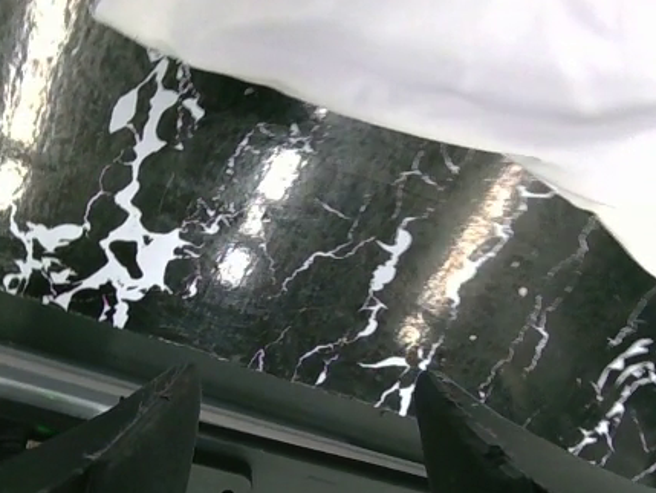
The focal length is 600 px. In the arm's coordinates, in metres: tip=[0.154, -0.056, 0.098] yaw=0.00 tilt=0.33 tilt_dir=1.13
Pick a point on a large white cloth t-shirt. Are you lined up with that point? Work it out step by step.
Large white cloth t-shirt: at (630, 65)
Going straight down, the gripper lands at: (274, 227)
Offset right in the image ≈ 0.126 m
Offset up in the image ≈ 0.059 m
Image right, in the arm's axes = (cos(yaw), sin(yaw)) = (cos(0.00), sin(0.00)) = (1.000, 0.000)
Image up, in the arm's axes = (-sin(yaw), cos(yaw)) = (0.000, 1.000)
Move = offset right * image right + offset up * image up = 0.126 * (1.000, 0.000) + 0.059 * (0.000, 1.000) = (0.126, 0.059) m
Target = tip + move = (0.154, -0.056) + (0.126, 0.059) = (0.280, 0.003) m
Length of the move = sqrt(0.126^2 + 0.059^2) = 0.139 m
Lined up (within 0.02 m)? 0.139 >= 0.02, so no
